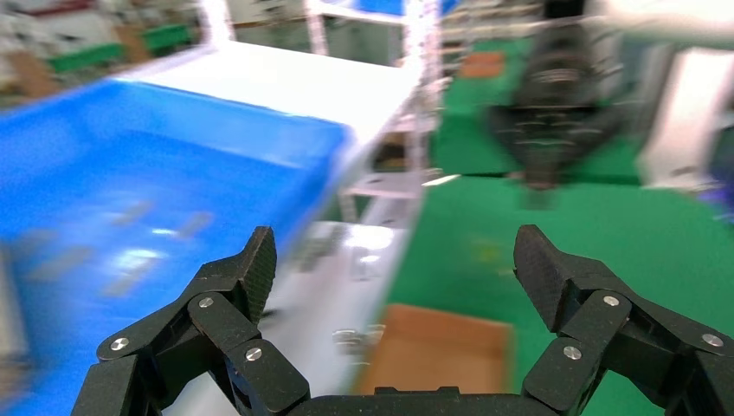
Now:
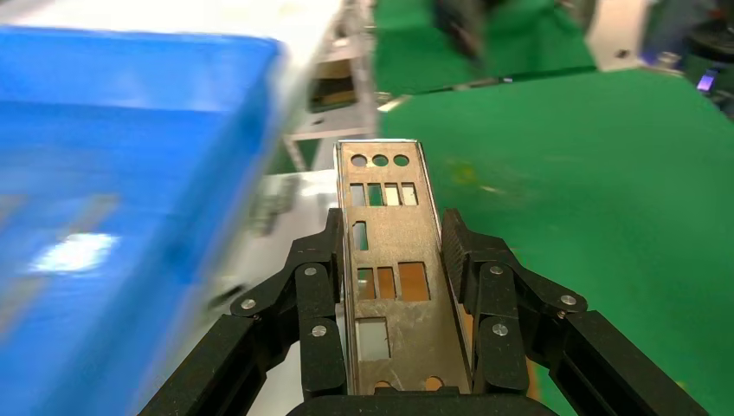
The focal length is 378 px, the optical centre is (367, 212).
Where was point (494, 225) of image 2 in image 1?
[504, 304]
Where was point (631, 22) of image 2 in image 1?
[693, 143]
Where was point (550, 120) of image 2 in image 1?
[577, 221]
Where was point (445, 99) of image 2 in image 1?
[486, 185]
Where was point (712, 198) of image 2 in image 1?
[718, 323]
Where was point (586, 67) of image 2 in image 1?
[634, 178]
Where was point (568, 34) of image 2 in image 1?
[619, 145]
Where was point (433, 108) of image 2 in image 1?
[473, 191]
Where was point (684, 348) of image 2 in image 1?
out of view
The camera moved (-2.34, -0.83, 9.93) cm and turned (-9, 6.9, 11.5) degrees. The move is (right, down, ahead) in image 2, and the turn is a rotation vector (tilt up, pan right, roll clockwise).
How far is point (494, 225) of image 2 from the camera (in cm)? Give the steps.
Same point in image 1: (504, 304)
Lens distortion: small
With the camera's turn undone = (504, 304) rotated by (9, -6.9, -11.5) degrees = (461, 218)
Shift in x = 461 - 494 = -33 px
Pixels from centre = 461 - 367 = 94 px
Depth = (focal length * move right - pixels from centre * move ahead) / shift = (378 * (-2.34) - 94 * 9.93) / (-33) = (-884.52 - 933.42) / (-33) = -1817.94 / (-33) = 55.1 cm
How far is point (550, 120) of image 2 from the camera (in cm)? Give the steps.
Same point in image 1: (577, 221)
Lens distortion: small
With the camera's turn undone = (577, 221) rotated by (9, -6.9, -11.5) degrees = (516, 127)
Shift in x = 516 - 550 = -34 px
Pixels from centre = 516 - 367 = 149 px
Depth = (focal length * move right - pixels from centre * move ahead) / shift = (378 * (-2.34) - 149 * 9.93) / (-34) = (-884.52 - 1479.57) / (-34) = -2364.09 / (-34) = 69.5 cm
